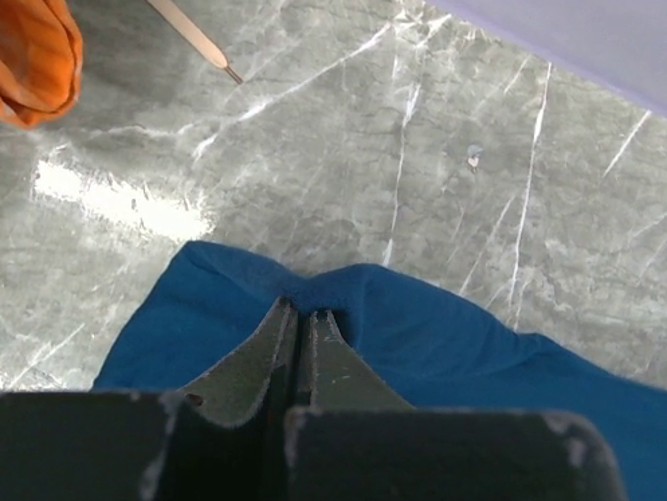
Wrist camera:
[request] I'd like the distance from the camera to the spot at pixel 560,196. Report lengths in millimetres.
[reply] 392
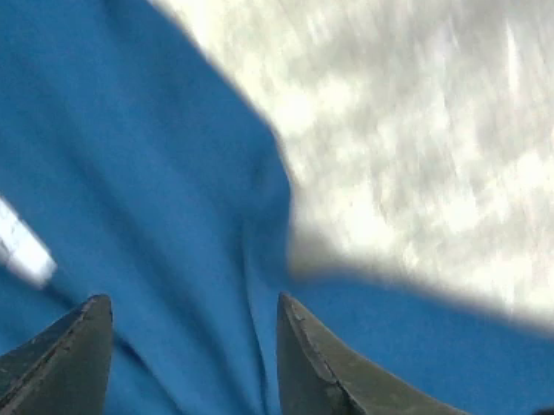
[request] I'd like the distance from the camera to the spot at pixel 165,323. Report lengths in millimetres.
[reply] 269
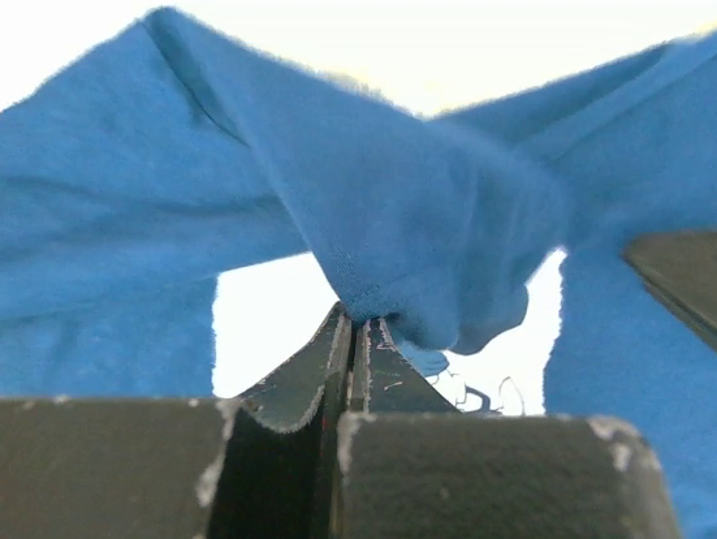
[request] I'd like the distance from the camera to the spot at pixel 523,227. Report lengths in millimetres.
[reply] 249
